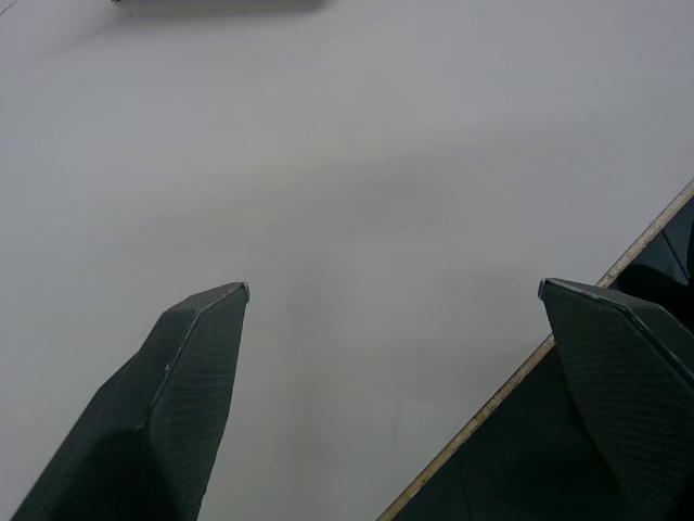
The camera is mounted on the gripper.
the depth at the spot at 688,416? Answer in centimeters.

5.7 cm.

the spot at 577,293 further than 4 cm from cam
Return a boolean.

True

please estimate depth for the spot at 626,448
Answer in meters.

0.068 m.

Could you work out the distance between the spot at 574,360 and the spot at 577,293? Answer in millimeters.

14 mm.

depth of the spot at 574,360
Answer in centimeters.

8.6 cm.

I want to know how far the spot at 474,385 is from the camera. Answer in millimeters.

108 mm.

